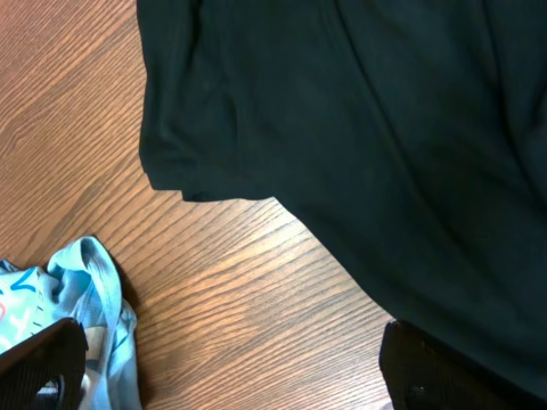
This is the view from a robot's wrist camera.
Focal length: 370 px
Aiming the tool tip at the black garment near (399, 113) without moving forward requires 0.108 meters right and 0.025 meters up.
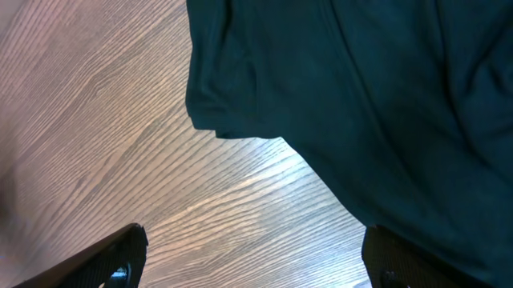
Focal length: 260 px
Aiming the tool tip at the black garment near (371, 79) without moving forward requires 0.107 meters right and 0.025 meters up.
